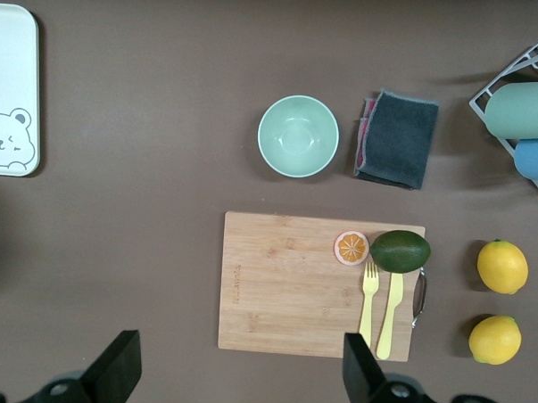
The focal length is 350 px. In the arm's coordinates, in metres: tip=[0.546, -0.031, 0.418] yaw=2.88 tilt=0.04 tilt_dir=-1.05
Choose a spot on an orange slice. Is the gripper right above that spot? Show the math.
Orange slice: at (351, 244)
Spot straight below the gripper: (265, 229)
Gap right in the image ≈ 0.142 m
Gap up in the image ≈ -0.027 m
Image right, in the arm's axes = (cos(yaw), sin(yaw)) = (cos(2.88), sin(2.88)) = (-0.966, 0.259)
Image up, in the arm's axes = (-sin(yaw), cos(yaw)) = (-0.259, -0.966)
Move = gap right · image right + gap up · image up = 0.142 · (-0.966, 0.259) + (-0.027) · (-0.259, -0.966) = (-0.130, 0.063) m
Target = tip + move = (0.546, -0.031) + (-0.130, 0.063) = (0.416, 0.032) m
Length of the move = √((-0.130)² + 0.063²) = 0.144 m
Lined up (within 0.02 m)? 0.144 ≥ 0.02, so no
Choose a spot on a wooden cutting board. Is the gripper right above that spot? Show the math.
Wooden cutting board: at (290, 300)
Spot straight below the gripper: (265, 229)
Gap right in the image ≈ 0.040 m
Gap up in the image ≈ -0.123 m
Image right, in the arm's axes = (cos(yaw), sin(yaw)) = (cos(2.88), sin(2.88)) = (-0.966, 0.259)
Image up, in the arm's axes = (-sin(yaw), cos(yaw)) = (-0.259, -0.966)
Move = gap right · image right + gap up · image up = 0.040 · (-0.966, 0.259) + (-0.123) · (-0.259, -0.966) = (-0.007, 0.129) m
Target = tip + move = (0.546, -0.031) + (-0.007, 0.129) = (0.539, 0.098) m
Length of the move = √((-0.007)² + 0.129²) = 0.129 m
Lined up (within 0.02 m)? 0.129 ≥ 0.02, so no
